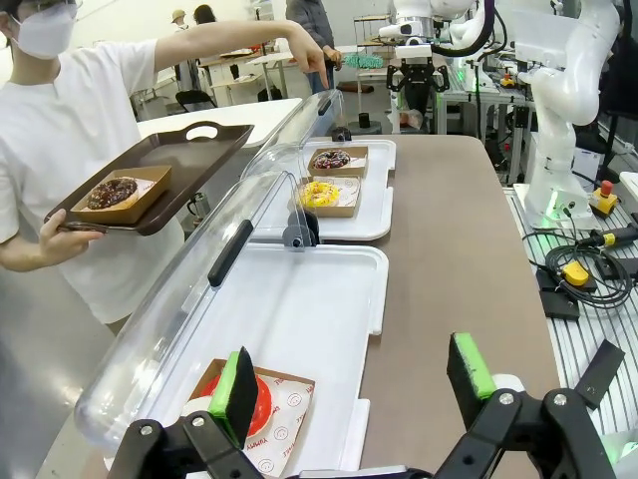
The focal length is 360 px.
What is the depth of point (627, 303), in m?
0.58
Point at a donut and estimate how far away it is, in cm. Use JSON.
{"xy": [116, 194], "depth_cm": 49.3}
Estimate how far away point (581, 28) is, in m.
0.56
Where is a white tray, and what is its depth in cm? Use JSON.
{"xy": [302, 328], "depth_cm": 50.7}
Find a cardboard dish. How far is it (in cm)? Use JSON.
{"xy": [355, 169], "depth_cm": 83.4}
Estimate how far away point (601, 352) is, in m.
0.51
